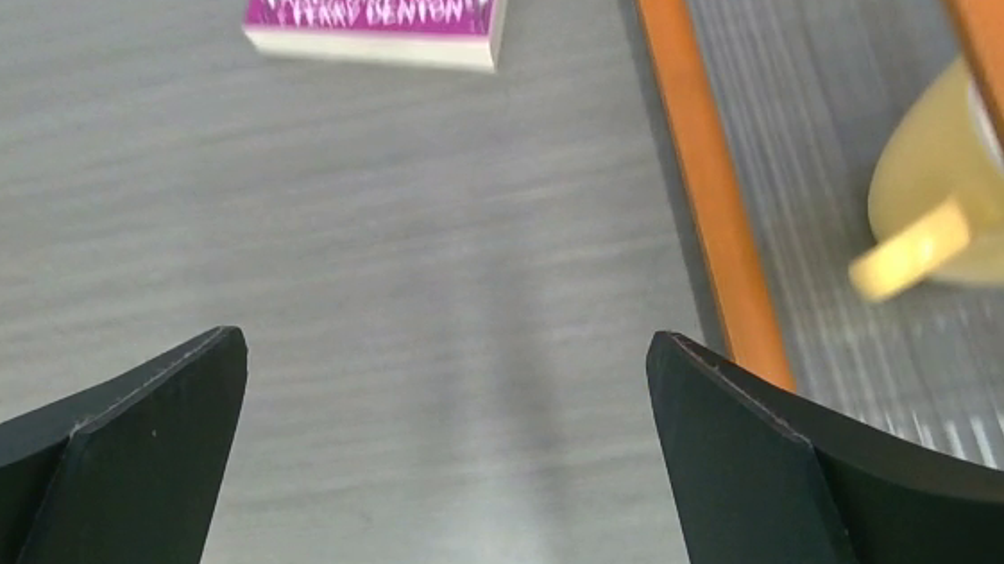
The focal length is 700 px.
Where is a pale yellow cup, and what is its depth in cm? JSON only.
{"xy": [944, 205], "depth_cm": 20.2}
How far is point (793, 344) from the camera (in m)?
0.293
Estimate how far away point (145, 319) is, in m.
0.347
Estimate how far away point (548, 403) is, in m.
0.306
